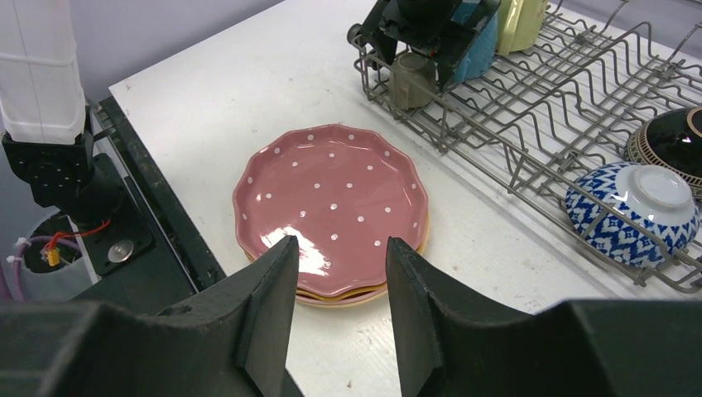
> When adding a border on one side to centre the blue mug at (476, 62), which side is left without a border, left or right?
left
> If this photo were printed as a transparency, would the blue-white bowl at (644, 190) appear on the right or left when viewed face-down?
left
